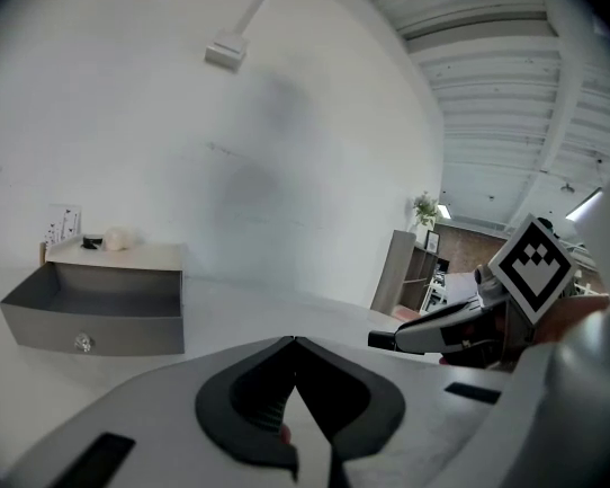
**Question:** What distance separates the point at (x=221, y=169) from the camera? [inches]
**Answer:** 13.9 in

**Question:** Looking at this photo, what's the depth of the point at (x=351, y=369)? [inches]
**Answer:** 2.5 in

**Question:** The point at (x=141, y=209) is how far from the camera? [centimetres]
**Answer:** 26.6 cm

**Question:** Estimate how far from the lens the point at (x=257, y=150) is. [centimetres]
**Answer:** 39.4 cm

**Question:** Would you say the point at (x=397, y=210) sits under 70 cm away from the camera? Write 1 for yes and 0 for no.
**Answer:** 0

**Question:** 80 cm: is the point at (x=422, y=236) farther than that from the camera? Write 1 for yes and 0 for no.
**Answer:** 1

